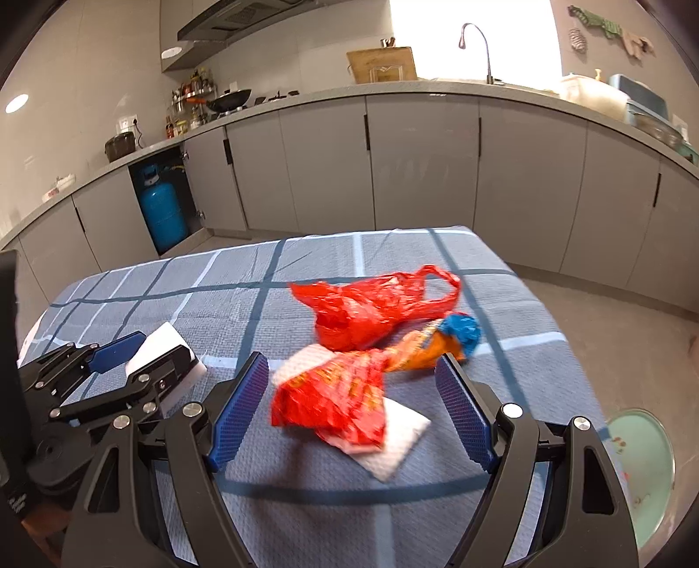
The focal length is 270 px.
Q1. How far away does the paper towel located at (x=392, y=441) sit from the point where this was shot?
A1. It's about 5.0 inches away.

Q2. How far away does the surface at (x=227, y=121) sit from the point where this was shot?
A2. It's about 44.1 inches away.

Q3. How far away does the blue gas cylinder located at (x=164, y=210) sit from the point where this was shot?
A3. It's about 55.5 inches away.

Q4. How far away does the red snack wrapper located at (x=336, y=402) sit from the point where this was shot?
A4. It's about 4.7 inches away.

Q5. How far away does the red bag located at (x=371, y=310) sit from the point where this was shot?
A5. It's about 7.8 inches away.

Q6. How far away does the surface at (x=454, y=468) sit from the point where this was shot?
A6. It's about 5.0 inches away.

